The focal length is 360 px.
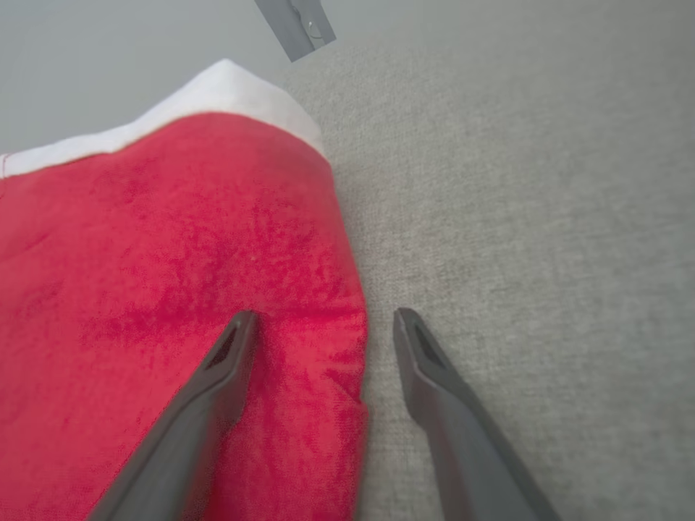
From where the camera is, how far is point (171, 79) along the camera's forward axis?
577 mm

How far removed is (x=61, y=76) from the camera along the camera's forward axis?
1.896ft

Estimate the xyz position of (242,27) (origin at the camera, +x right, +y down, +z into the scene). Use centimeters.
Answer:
(-14.7, -32.4, 51.0)

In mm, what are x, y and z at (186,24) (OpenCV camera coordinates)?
(-228, -333, 508)

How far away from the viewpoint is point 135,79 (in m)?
0.579

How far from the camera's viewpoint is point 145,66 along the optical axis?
56.0 cm

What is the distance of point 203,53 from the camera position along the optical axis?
0.539m

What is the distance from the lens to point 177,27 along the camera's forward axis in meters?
0.510

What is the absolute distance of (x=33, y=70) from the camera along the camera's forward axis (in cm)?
57.0

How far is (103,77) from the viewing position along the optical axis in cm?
57.8

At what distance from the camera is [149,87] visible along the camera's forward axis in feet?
1.937
